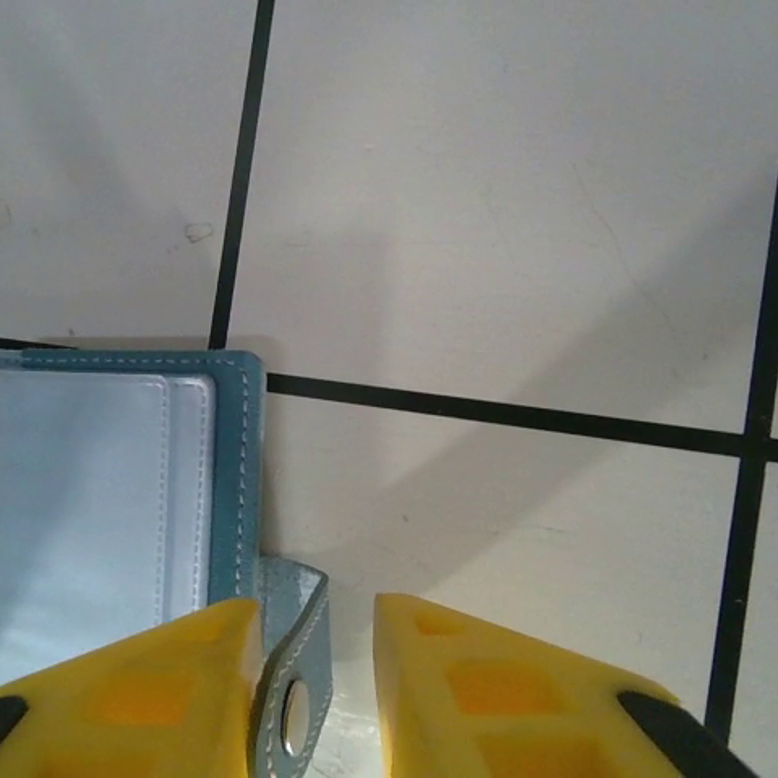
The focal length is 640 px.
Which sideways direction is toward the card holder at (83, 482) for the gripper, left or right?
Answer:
left
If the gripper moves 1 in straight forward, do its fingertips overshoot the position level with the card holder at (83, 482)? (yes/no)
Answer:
No
